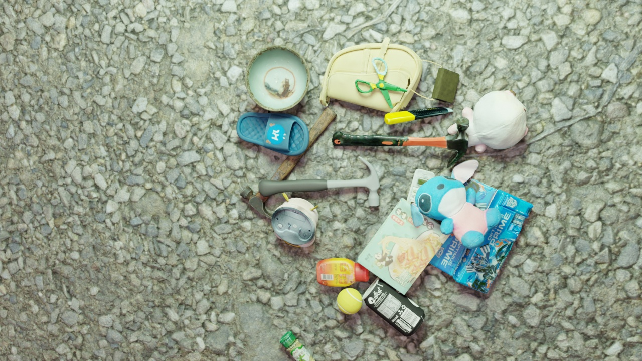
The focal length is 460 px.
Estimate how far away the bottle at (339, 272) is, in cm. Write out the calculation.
Endpoints: (316, 272), (369, 272)
Actual size: about 13.6 cm
Size in pixels = 369 - 316 = 53 px
Depth = focal length * actual size / size in pixels = 460 * 13.6 / 53 = 118.0 cm
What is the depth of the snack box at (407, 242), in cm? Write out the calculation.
Endpoints: (429, 218), (383, 280)
Actual size: about 19.2 cm
Size in pixels = sqrt((429 - 383)^2 + (280 - 218)^2) = 77 px
Depth = focal length * actual size / size in pixels = 460 * 19.2 / 77 = 114.7 cm
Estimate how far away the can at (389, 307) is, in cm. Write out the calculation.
Endpoints: (368, 287), (419, 327)
Actual size: about 16.1 cm
Size in pixels = sqrt((419 - 368)^2 + (327 - 287)^2) = 65 px
Depth = focal length * actual size / size in pixels = 460 * 16.1 / 65 = 113.9 cm
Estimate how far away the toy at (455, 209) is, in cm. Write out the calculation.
Endpoints: (414, 225), (483, 194)
Actual size: about 17.5 cm
Size in pixels = sqrt((483 - 414)^2 + (225 - 194)^2) = 76 px
Depth = focal length * actual size / size in pixels = 460 * 17.5 / 76 = 105.9 cm
